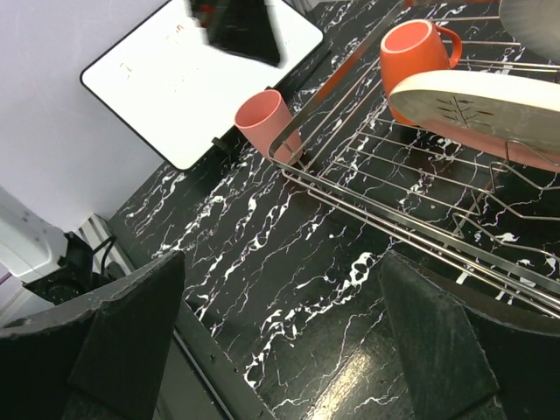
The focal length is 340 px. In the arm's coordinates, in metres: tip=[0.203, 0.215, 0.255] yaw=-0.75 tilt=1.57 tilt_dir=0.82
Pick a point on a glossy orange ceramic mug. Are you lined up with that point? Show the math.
Glossy orange ceramic mug: at (413, 48)
Going straight down, the gripper lands at: (402, 385)
Offset right in the picture ≈ 0.110 m
Offset up in the picture ≈ 0.296 m
Picture right, in the arm's axes = (cos(yaw), sin(yaw)) = (cos(-0.75), sin(-0.75)) = (0.732, -0.682)
Picture up, in the arm's axes = (-sin(yaw), cos(yaw)) = (0.682, 0.732)
Move = offset right × picture right + offset up × picture up = 0.110 × (0.732, -0.682) + 0.296 × (0.682, 0.732) = (0.282, 0.142) m
New position = tip + move = (0.203, 0.215) + (0.282, 0.142) = (0.485, 0.357) m
Length of the move = √(0.282² + 0.142²) = 0.316 m
Lined up (within 0.02 m)? 0.316 ≥ 0.02, so no
